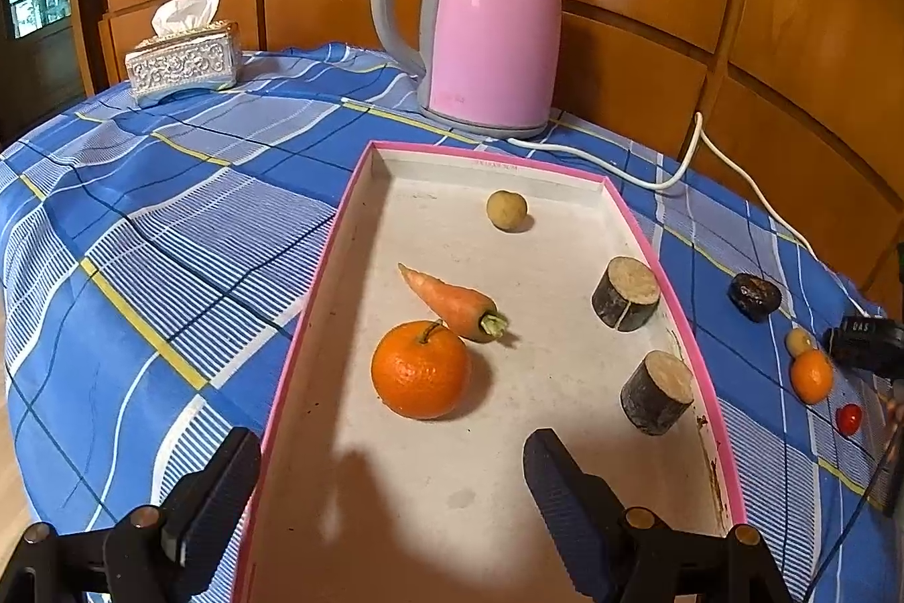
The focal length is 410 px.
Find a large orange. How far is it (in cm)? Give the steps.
Position in the image: (418, 362)
Edges: (411, 418), (428, 321)
Size in pixels = sqrt((428 - 411)^2 + (418 - 321)^2) = 98 px
True size: about 3.6 cm
Distance from the camera = focal length * true size / size in pixels = 410 * 3.6 / 98 = 15.1 cm
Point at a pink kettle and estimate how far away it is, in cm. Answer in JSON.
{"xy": [485, 66], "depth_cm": 31.4}
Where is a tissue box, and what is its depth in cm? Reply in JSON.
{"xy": [165, 66], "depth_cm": 43.7}
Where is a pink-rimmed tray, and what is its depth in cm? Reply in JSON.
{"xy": [395, 540], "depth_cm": 13.2}
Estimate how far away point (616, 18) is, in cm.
34.5
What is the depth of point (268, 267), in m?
0.227
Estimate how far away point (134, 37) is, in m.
0.798
